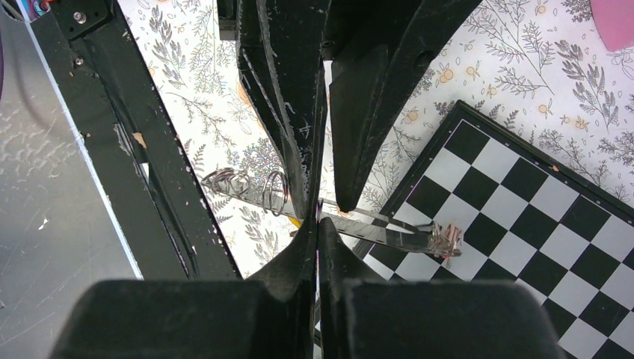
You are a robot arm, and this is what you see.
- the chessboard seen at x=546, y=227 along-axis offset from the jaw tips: 10cm
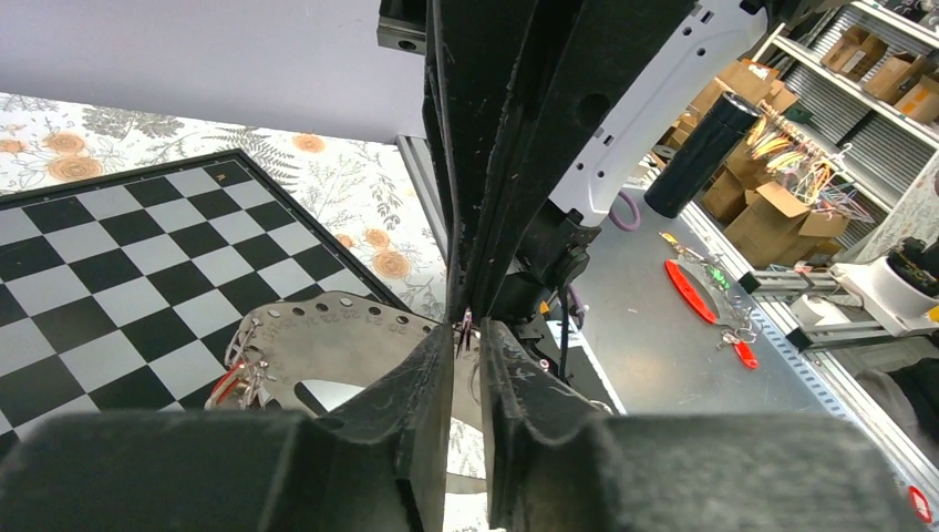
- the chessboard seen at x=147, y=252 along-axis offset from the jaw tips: 17cm
